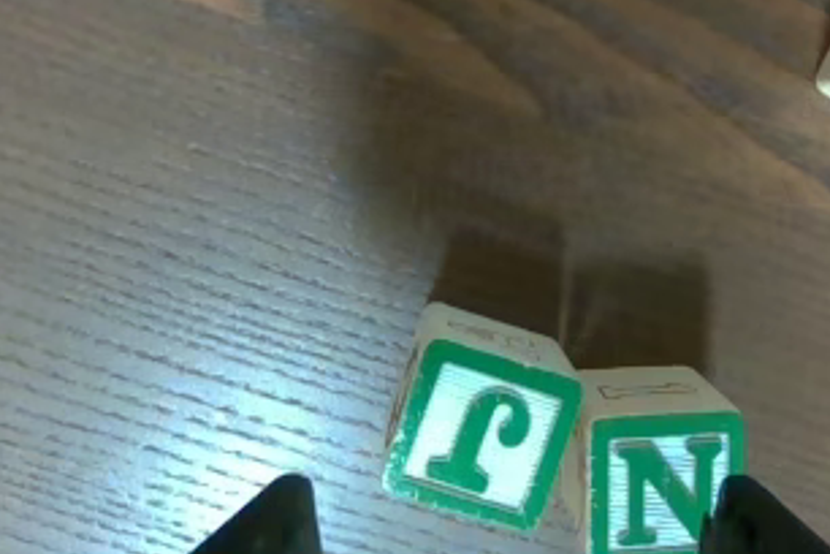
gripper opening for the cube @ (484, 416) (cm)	3
